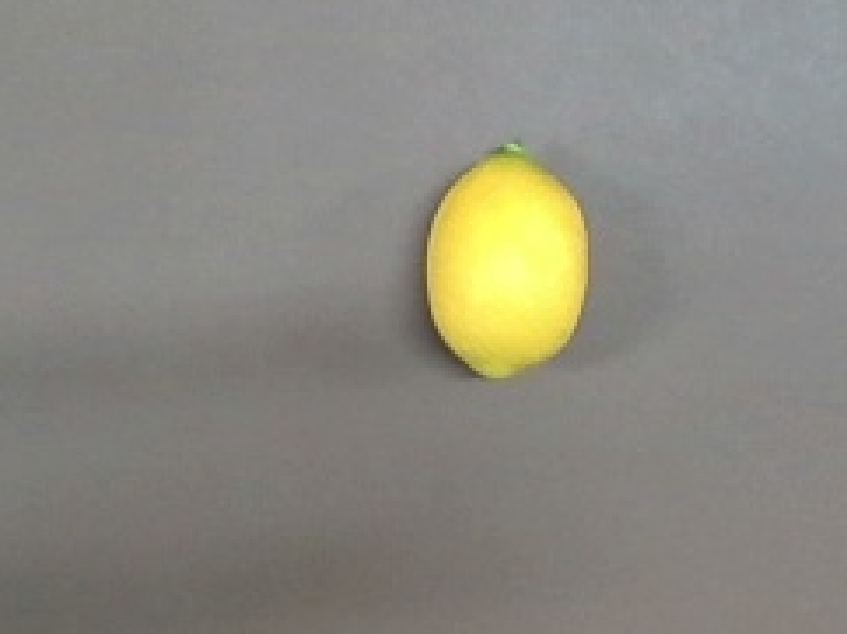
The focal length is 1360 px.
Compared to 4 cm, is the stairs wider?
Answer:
No stairs in view.
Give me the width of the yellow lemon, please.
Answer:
Approximately 6.5 cm.
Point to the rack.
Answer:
No rack in view.
